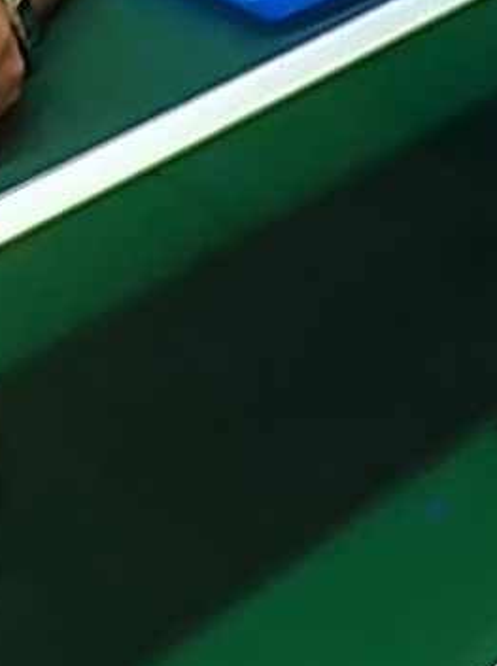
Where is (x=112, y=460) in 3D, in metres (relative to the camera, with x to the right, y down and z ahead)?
(-0.130, 0.123, 1.115)

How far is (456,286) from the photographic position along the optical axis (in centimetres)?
111.4

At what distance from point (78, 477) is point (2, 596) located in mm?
140

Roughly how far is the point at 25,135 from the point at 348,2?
253 mm

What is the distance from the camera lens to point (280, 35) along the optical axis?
0.862 metres

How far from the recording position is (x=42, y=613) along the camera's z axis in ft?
3.725

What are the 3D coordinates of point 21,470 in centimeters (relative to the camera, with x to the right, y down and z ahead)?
(-21.3, 13.1, 110.8)

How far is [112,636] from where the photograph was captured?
1138 mm

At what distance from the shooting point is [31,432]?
110.0cm

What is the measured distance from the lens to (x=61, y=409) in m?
1.096

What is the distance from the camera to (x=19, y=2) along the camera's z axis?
83.3 cm

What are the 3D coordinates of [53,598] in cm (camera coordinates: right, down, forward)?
(-19.2, 26.2, 113.7)

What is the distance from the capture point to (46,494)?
1.115 metres

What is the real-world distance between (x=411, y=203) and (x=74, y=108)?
14.75 inches

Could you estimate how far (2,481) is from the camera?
1.109m

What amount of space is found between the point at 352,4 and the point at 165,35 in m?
0.138
